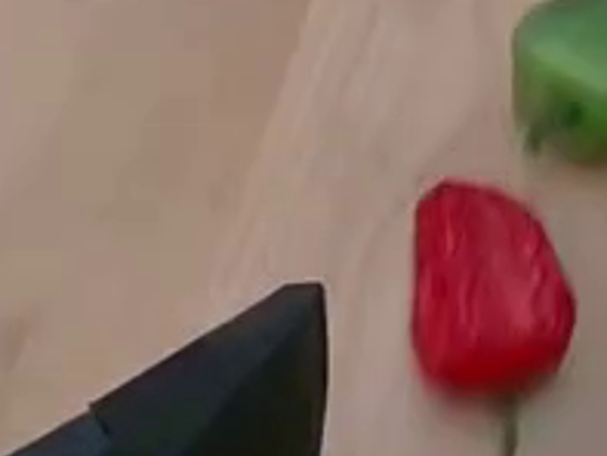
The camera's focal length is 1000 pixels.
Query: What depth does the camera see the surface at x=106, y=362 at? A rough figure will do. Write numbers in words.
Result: Seven inches.
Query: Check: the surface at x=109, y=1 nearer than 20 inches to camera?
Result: Yes.
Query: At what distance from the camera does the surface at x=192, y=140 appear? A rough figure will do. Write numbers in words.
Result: Eight inches.
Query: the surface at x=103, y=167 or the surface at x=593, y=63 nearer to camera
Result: The surface at x=593, y=63.
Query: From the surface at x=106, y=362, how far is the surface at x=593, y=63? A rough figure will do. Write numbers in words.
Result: Four inches.
